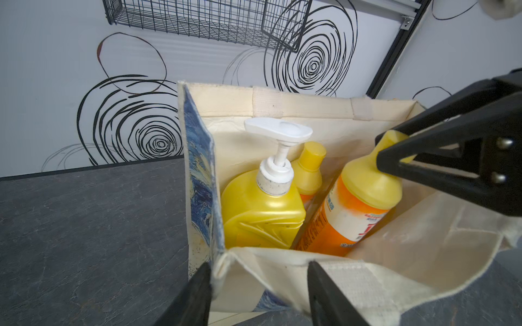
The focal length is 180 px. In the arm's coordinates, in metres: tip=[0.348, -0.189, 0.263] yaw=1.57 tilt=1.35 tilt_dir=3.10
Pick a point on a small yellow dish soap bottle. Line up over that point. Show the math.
Small yellow dish soap bottle: pixel (364, 191)
Going straight down, the gripper lands: below the picture
Offset right in the picture ~ 0.093 m
Offset up in the picture ~ 0.066 m
Picture right, in the arm's axes = (cos(yaw), sin(yaw)) = (cos(1.57), sin(1.57)) = (0.001, 1.000)
Picture up, in the arm's axes = (-sin(yaw), cos(yaw)) = (-1.000, 0.001)
Move = offset right * picture right + offset up * picture up = 0.093 * (0.001, 1.000) + 0.066 * (-1.000, 0.001) = (-0.066, 0.093) m
New position = tip + move = (0.348, -0.189) + (-0.066, 0.093) = (0.282, -0.096) m
Distance to move = sqrt((-0.066)**2 + 0.093**2) = 0.114 m
Lined up to begin with (within 0.02 m)? 0.114 >= 0.02, so no
